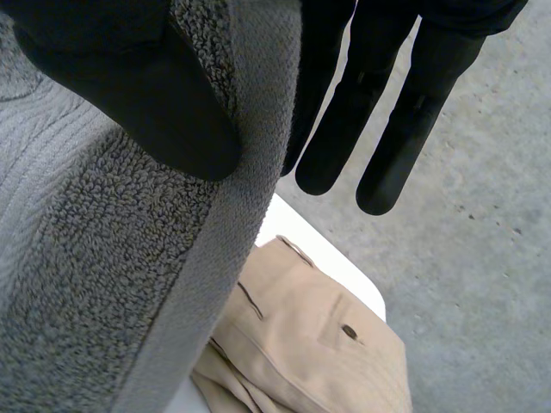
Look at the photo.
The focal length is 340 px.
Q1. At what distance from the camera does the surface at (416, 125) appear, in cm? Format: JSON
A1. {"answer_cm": 12.9}

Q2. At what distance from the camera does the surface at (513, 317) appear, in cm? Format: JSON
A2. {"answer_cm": 59.9}

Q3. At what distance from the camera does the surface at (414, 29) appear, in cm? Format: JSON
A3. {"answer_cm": 52.9}

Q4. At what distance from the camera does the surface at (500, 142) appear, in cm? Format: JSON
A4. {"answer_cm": 53.3}

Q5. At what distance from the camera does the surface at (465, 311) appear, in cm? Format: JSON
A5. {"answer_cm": 62.1}

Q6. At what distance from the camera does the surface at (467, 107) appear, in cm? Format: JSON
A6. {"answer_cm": 53.3}

